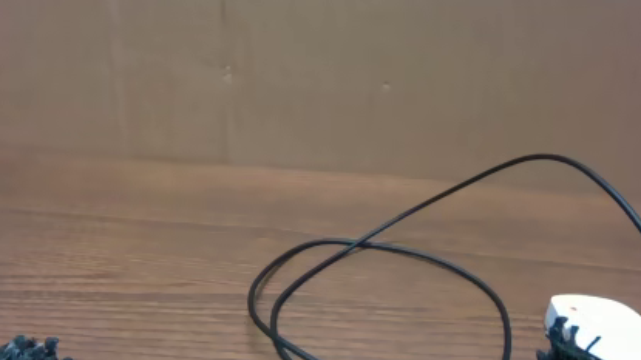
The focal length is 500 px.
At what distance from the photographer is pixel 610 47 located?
0.554 metres

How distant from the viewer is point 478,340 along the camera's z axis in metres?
0.371

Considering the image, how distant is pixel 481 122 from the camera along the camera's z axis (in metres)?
0.603

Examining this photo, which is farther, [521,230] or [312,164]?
[312,164]

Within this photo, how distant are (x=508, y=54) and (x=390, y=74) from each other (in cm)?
13.3

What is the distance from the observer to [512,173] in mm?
624

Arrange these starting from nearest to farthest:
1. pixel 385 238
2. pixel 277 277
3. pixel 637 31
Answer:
pixel 277 277, pixel 385 238, pixel 637 31

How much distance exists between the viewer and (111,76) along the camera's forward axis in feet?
2.051

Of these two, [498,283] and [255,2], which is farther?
[255,2]

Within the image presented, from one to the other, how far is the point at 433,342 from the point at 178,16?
1.501ft

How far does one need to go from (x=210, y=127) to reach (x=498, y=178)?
36.6 cm

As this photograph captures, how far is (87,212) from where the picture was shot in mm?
519

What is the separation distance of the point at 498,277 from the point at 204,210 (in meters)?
0.298

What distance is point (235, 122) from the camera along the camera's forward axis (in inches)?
24.96

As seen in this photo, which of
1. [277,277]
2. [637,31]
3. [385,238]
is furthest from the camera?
[637,31]

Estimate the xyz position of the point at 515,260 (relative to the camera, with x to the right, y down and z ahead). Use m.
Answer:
(0.180, 0.075, 0.471)

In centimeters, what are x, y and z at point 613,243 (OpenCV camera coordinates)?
(29.3, 6.3, 50.8)

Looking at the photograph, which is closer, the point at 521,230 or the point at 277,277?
the point at 277,277

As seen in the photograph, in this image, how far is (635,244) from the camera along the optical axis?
0.507 meters

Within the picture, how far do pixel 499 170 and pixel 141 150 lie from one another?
462 mm

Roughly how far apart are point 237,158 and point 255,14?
0.182 meters

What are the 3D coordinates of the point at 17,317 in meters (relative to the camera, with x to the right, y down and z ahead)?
(-0.229, 0.104, 0.368)

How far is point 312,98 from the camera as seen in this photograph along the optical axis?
0.612 metres
